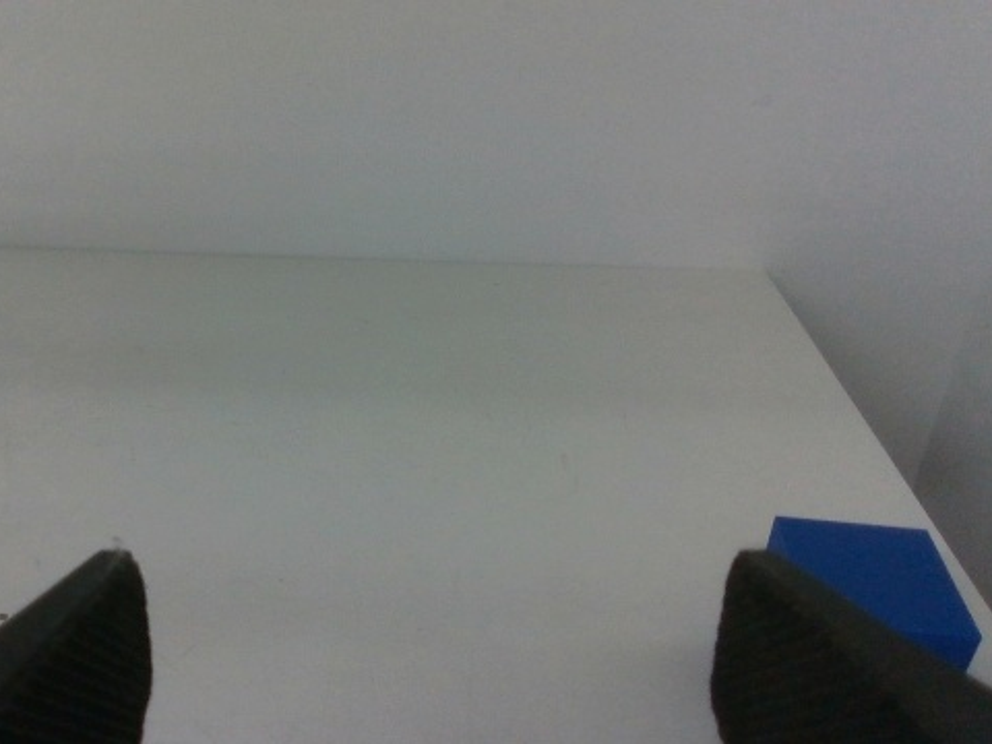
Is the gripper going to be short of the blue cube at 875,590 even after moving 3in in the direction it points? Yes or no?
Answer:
Yes.
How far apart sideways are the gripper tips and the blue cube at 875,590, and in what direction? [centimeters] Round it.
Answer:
It's 14cm right.
